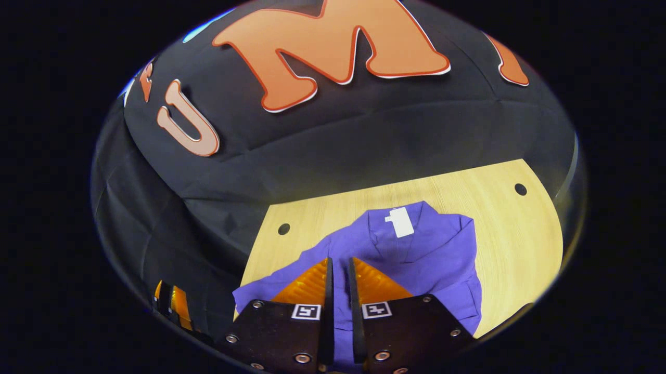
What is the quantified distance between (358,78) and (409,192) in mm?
394

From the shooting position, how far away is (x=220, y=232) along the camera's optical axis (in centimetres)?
65.8

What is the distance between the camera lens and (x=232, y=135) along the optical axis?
33.5cm

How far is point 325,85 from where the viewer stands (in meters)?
0.23

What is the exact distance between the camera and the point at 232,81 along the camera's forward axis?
0.21m

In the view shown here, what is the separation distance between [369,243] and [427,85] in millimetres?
422

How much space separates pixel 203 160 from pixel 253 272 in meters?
0.46

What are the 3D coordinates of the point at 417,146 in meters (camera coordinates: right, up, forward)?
(0.203, 0.128, 0.358)

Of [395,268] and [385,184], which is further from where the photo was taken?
[385,184]

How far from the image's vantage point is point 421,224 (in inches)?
14.86

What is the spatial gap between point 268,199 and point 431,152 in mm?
568

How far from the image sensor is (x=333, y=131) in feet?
1.10

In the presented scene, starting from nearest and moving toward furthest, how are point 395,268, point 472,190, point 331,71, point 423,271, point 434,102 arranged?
point 331,71 < point 434,102 < point 423,271 < point 395,268 < point 472,190

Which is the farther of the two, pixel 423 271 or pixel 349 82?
pixel 423 271

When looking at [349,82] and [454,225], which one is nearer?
[349,82]

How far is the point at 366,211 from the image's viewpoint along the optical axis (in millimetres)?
466

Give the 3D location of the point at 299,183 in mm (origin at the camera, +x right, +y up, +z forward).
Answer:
(-111, 32, 522)

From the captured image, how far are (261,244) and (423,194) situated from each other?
0.59m

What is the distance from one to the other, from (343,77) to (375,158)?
0.25 metres

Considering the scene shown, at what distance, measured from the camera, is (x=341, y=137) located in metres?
0.35

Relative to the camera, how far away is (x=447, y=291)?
0.22 meters

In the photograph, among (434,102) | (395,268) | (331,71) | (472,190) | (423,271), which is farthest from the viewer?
(472,190)

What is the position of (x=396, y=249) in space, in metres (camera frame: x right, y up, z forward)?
(0.152, -0.159, 0.366)
